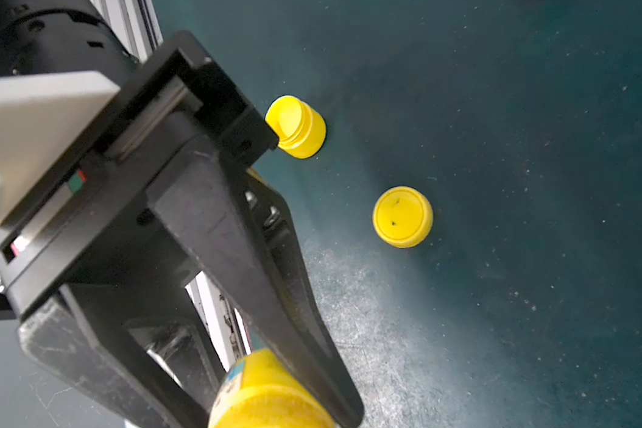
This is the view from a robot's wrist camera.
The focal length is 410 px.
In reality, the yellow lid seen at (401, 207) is 34 mm wide.
